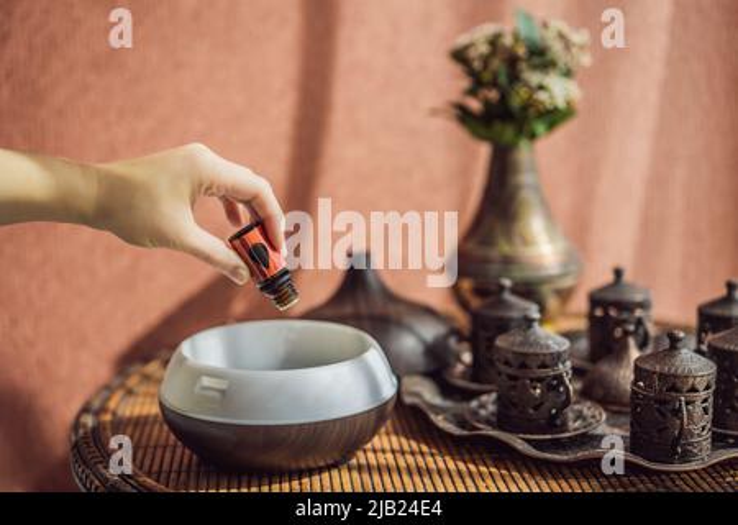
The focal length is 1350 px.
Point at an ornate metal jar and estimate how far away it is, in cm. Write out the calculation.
Pixel: (671, 404)
Opposite edges: (668, 461), (676, 332)
Size in pixels = sqrt((676 - 668)^2 + (461 - 332)^2) = 129 px
True size ≈ 9.4 cm
Depth = focal length * true size / size in pixels = 1350 * 9.4 / 129 = 98.4 cm
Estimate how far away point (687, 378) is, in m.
0.967
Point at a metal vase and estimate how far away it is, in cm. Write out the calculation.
Pixel: (515, 238)
Opposite edges: (505, 146), (546, 317)
Size in pixels = sqrt((546 - 505)^2 + (317 - 146)^2) = 176 px
True size ≈ 17.0 cm
Depth = focal length * true size / size in pixels = 1350 * 17.0 / 176 = 130.4 cm
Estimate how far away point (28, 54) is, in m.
1.212
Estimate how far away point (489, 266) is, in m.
1.297
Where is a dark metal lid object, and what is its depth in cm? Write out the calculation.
Pixel: (391, 320)
Opposite edges: (340, 286), (451, 360)
Size in pixels = sqrt((451 - 340)^2 + (360 - 286)^2) = 133 px
True size ≈ 11.9 cm
Depth = focal length * true size / size in pixels = 1350 * 11.9 / 133 = 120.8 cm
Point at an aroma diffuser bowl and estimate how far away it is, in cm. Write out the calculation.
Pixel: (277, 394)
Opposite edges: (159, 401), (396, 388)
Size in pixels = sqrt((396 - 159)^2 + (401 - 388)^2) = 237 px
True size ≈ 16.9 cm
Depth = focal length * true size / size in pixels = 1350 * 16.9 / 237 = 96.3 cm
